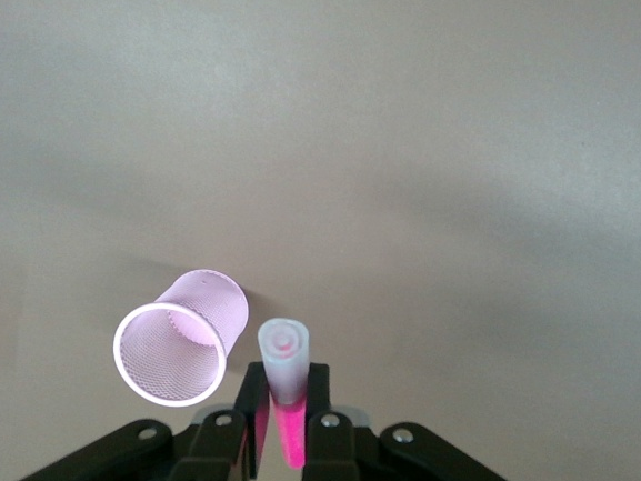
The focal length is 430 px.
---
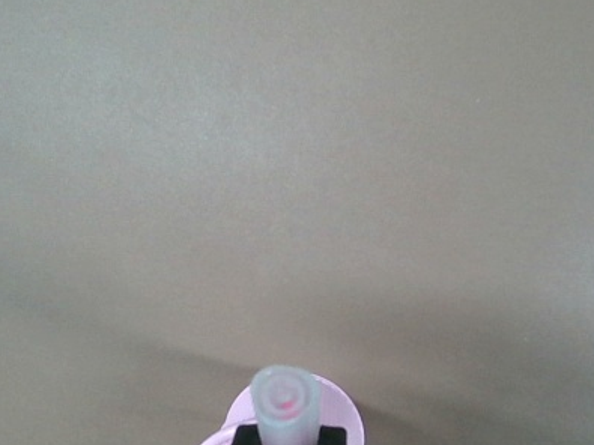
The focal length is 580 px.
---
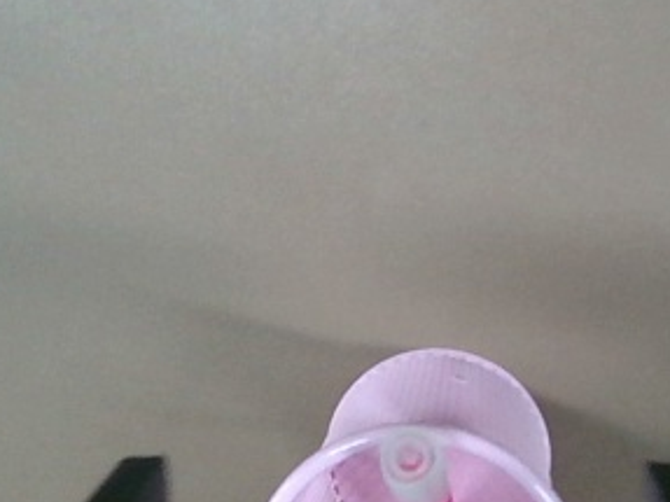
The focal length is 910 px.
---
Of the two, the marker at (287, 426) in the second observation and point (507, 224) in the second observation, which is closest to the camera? marker at (287, 426) in the second observation
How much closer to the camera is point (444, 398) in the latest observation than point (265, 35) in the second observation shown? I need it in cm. 6.1
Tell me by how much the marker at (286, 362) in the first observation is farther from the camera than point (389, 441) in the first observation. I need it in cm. 3.0
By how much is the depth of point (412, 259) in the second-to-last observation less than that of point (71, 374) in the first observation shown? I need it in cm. 12.8
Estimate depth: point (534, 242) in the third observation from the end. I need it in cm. 38.7
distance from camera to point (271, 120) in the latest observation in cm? 32.6
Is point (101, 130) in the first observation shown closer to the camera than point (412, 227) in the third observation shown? no
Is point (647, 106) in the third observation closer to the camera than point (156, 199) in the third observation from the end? yes
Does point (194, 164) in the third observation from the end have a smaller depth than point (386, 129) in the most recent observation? no
